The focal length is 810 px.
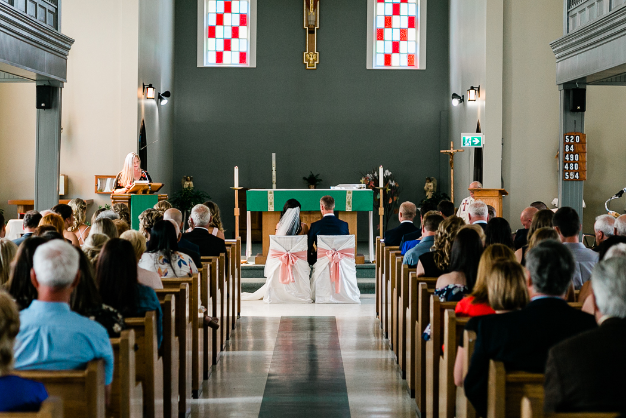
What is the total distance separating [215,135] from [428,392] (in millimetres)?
12506

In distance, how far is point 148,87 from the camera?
14.0 meters

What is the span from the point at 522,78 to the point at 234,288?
803 centimetres

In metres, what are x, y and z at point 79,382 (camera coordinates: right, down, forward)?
(-0.79, 0.58, 2.78)

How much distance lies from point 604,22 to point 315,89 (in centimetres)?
862

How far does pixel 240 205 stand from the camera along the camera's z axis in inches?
646

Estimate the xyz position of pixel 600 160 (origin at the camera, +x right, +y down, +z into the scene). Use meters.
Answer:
(5.08, -0.85, 14.34)

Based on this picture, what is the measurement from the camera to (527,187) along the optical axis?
14.0 metres

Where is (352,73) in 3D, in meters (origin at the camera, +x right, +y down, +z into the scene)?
(0.82, -2.79, 16.63)

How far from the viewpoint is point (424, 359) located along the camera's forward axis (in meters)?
5.12

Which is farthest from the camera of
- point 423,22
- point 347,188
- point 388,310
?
point 423,22

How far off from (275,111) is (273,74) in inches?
30.0

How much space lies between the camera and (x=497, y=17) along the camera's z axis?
536 inches

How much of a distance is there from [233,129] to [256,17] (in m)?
2.37

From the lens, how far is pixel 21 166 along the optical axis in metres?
14.4

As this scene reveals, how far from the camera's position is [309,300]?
9374 millimetres

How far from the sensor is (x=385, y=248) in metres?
8.16

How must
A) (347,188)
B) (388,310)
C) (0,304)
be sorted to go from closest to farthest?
(0,304) < (388,310) < (347,188)

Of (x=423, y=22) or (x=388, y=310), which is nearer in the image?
(x=388, y=310)

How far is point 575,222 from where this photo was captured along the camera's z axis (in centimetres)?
537

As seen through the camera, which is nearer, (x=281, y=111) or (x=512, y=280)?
(x=512, y=280)

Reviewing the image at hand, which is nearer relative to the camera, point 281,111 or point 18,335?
point 18,335

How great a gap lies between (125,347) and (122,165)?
10.5 m
